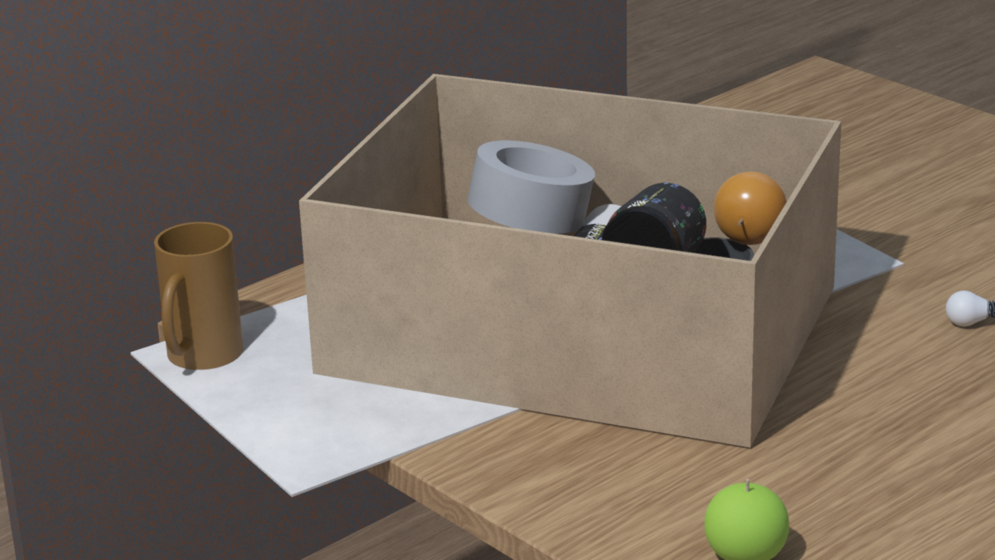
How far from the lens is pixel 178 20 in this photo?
2.361m

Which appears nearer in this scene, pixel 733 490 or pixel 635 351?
pixel 733 490

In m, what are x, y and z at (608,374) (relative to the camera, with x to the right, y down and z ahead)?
(0.093, 0.079, 1.839)

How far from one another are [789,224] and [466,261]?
0.273 metres

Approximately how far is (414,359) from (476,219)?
0.301m

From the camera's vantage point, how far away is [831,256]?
80.18 inches

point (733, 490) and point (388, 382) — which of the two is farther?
point (388, 382)

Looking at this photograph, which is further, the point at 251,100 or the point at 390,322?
the point at 251,100

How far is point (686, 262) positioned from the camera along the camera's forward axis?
1.764 m

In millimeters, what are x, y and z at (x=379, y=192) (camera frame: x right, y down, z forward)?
(-109, -81, 2025)

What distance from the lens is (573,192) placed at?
200.2cm

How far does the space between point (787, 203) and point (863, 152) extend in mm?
532

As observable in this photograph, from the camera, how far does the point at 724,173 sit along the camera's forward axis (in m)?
2.051

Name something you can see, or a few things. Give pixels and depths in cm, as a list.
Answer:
- jar [659, 219]: 183.5 cm
- mug [199, 295]: 193.1 cm

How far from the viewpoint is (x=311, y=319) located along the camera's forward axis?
75.83 inches

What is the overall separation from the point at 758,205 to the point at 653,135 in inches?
6.90

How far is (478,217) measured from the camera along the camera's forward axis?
7.120ft

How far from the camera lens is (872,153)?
2.344 metres
